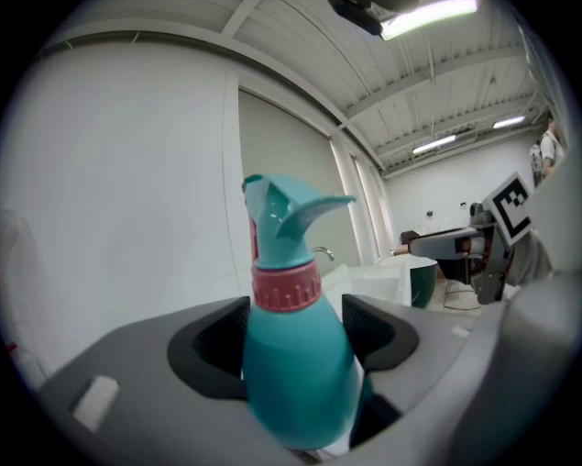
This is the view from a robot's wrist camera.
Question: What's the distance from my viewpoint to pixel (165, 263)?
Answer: From the viewpoint of this photo, pixel (165, 263) is 0.33 m away.

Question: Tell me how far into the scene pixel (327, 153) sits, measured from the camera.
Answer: The z-distance from the camera to pixel (327, 153) is 1.65 m.

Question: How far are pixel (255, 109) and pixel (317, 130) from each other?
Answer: In the real scene, pixel (255, 109) and pixel (317, 130) are separated by 1.01 m, point to point.

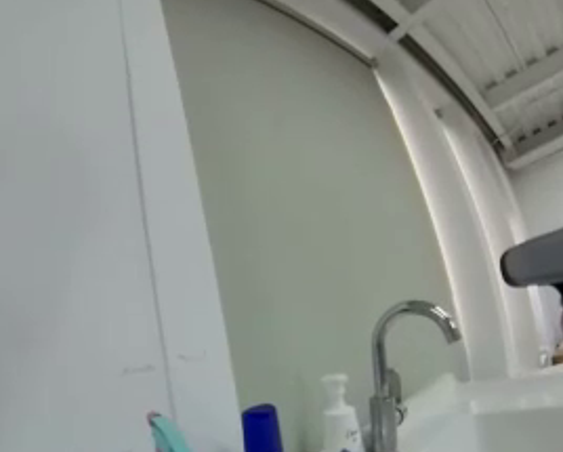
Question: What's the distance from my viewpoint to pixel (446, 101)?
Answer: From the viewpoint of this photo, pixel (446, 101) is 2.63 m away.

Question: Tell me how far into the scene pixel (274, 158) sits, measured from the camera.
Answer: The z-distance from the camera to pixel (274, 158) is 0.89 m.

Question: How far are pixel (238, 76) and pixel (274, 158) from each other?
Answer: In the real scene, pixel (238, 76) and pixel (274, 158) are separated by 0.30 m, point to point.

